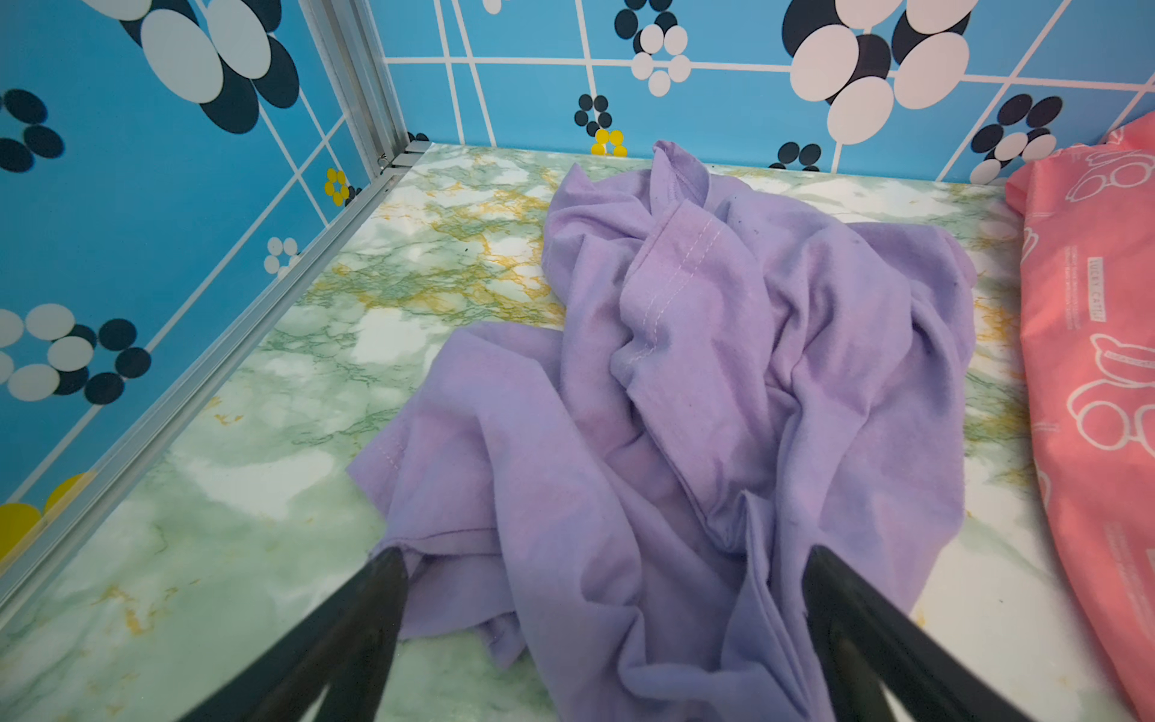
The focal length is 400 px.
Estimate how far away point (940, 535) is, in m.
0.15
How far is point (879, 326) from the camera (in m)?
0.18
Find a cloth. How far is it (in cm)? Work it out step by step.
Location: (611, 472)
Endpoints: (542, 679), (827, 215)
Size in pixels = √((827 - 542)² + (679 - 215)²) = 545 px
Real size ≈ 21.2 cm
Depth = focal length × real size / size in pixels = 400 × 21.2 / 545 = 15.6 cm
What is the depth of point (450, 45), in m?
0.38
